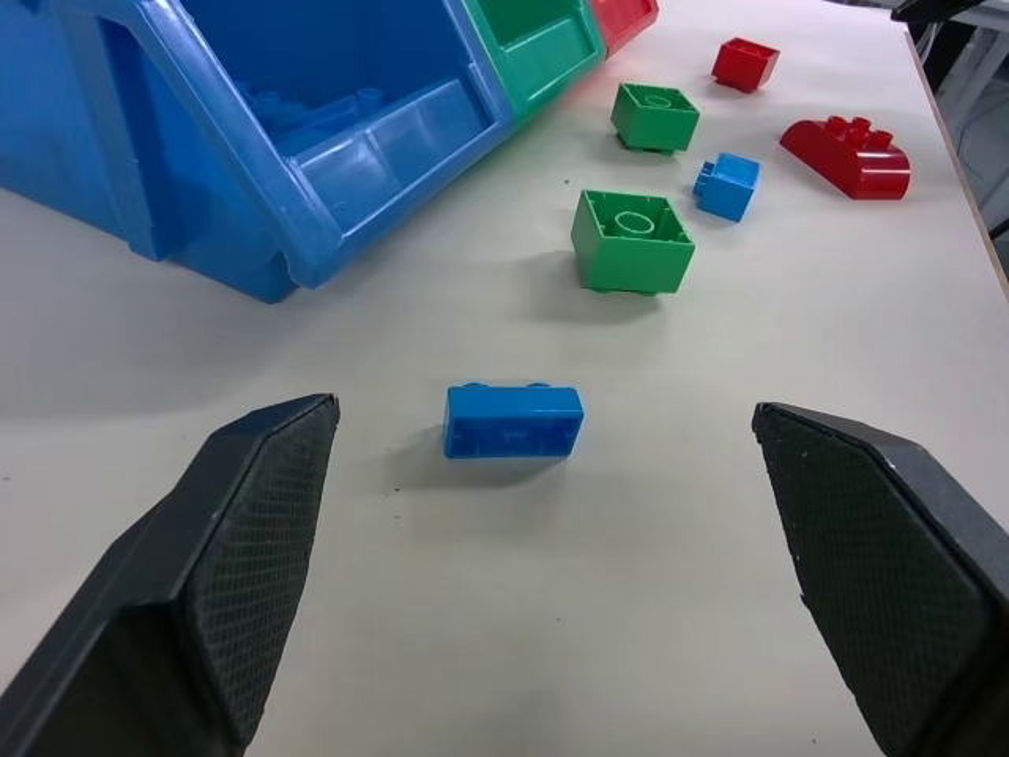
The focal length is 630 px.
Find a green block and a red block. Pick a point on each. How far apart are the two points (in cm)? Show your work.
Green block: pixel (632, 243), depth ≈ 19.7 cm
Red block: pixel (853, 156), depth ≈ 30.0 cm
Gap in the image plane ≈ 14.6 cm
Depth gap = 30.0 − 19.7 = 10.3 cm
Total distance = √(gap in the image plane² + depth gap²) = √(14.6² + 10.3²) = 17.9 cm
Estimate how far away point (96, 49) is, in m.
0.15
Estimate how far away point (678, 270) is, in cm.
20.5
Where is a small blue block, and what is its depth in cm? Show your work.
Position in the image: (492, 421)
Opposite edges: (445, 421), (582, 421)
Apparent size = 582 − 445 = 137 px
True size ≈ 3.2 cm
Depth = focal length × true size / apparent size = 630 × 3.2 / 137 = 14.7 cm
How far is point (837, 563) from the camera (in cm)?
7.8
